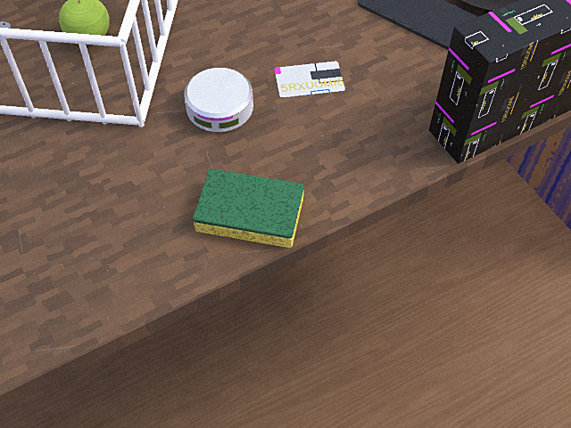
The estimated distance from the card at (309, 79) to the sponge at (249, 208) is 0.235 m.
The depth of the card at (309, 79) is 1.000 m.
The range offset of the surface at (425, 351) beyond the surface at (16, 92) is 0.660 m.
